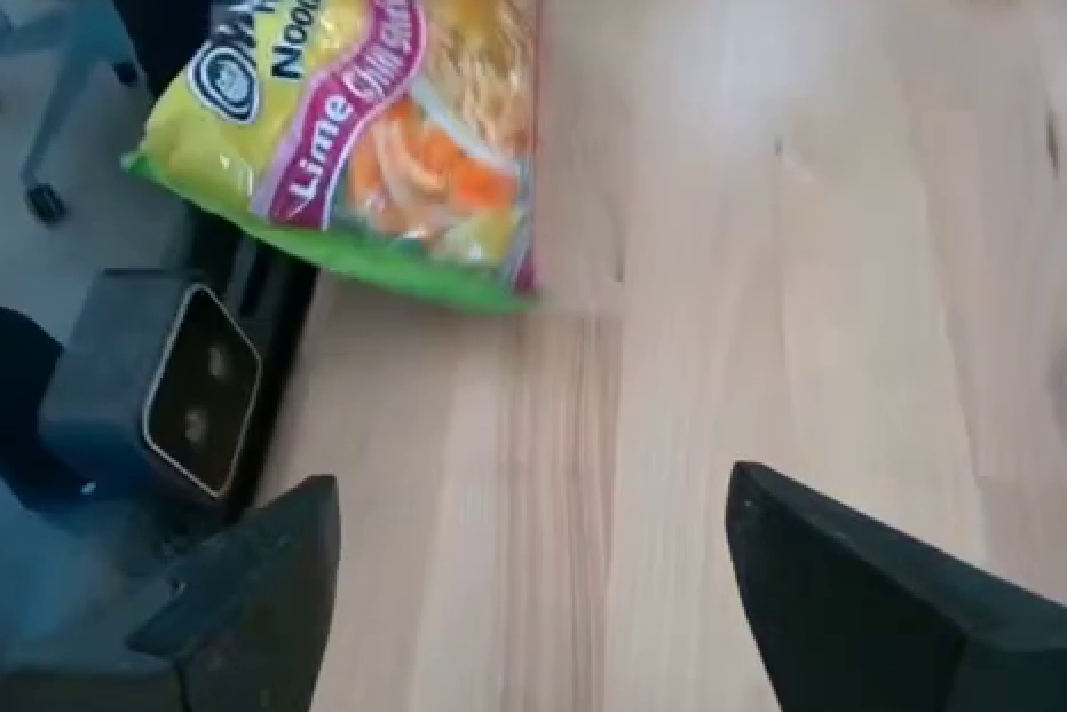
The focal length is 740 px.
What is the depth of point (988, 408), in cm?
20.1
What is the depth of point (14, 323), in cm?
81.2
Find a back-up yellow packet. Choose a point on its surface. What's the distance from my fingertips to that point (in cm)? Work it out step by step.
Where the fingertips would meet: at (526, 514), depth ~ 10.9 cm
Back-up yellow packet: at (344, 120), depth ~ 19.1 cm
Ahead = object depth - fingertip depth = 19.1 - 10.9 = 8.2 cm
Right of the fingertips ~ -3.9 cm
Down from the fingertips ~ -8.8 cm
Distance = sqrt(ahead**2 + right**2 + down**2) = sqrt(8.2**2 + (-3.9)**2 + (-8.8)**2) = 12.6 cm
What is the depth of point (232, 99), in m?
0.187
